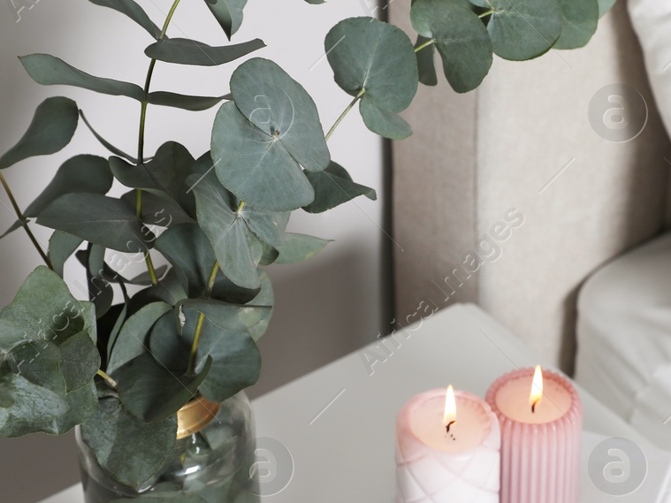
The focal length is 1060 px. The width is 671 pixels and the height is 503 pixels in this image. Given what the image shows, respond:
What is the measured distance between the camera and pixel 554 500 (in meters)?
0.67

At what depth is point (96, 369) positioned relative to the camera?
1.63 ft

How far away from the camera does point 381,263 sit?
1.11m

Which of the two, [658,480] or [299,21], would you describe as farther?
[299,21]

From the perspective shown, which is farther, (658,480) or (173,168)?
(658,480)

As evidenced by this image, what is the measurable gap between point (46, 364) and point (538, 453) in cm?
32

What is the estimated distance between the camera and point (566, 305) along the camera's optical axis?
1078 mm

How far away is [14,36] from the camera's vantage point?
0.80 m

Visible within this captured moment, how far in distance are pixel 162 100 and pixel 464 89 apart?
0.15 m

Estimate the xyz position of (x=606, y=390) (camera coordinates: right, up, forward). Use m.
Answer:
(0.27, -0.14, 1.03)

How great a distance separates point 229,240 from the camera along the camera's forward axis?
0.52 m

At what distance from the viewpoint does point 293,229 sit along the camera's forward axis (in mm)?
1002

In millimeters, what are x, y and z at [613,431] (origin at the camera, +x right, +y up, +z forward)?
(214, -139, 797)

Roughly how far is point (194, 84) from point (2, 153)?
0.51 feet

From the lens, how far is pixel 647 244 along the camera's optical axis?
1.10m

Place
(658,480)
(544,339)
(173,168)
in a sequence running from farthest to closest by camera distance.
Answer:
(544,339), (658,480), (173,168)

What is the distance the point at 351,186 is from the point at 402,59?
67 millimetres

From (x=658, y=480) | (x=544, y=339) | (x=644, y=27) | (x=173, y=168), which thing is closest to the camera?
(x=173, y=168)

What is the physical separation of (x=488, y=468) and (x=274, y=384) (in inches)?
18.9

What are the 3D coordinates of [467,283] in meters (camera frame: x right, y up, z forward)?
(0.13, -0.03, 1.02)

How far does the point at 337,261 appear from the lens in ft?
3.52

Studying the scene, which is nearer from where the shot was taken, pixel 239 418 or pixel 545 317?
pixel 239 418

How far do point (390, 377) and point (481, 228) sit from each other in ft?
0.58
